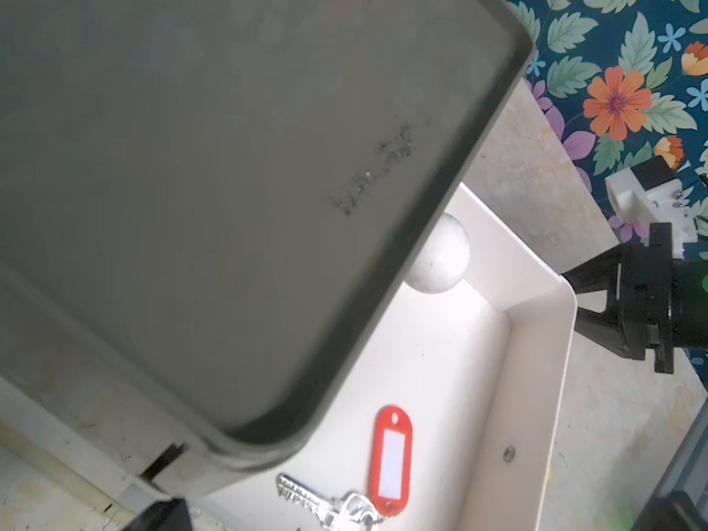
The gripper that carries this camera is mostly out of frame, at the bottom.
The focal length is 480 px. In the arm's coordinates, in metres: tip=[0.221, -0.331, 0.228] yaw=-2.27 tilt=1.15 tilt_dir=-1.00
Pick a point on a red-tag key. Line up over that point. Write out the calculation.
Red-tag key: at (388, 483)
Where the gripper would land: (418, 525)
Offset right in the image ≈ 0.067 m (measured parallel to the ground, though from here the point appears left of the landing spot)
Offset up in the image ≈ 0.033 m
Image right, in the arm's axes = (cos(yaw), sin(yaw)) = (cos(-2.27), sin(-2.27)) = (-0.644, -0.765)
Image up, in the arm's axes = (-sin(yaw), cos(yaw)) = (0.765, -0.644)
Move = offset right × image right + offset up × image up = 0.067 × (-0.644, -0.765) + 0.033 × (0.765, -0.644) = (-0.018, -0.073) m
New position = tip + move = (0.221, -0.331) + (-0.018, -0.073) = (0.203, -0.404) m
Length of the move = √((-0.018)² + (-0.073)²) = 0.075 m
Already lined up (within 0.02 m)? 0.075 ≥ 0.02, so no
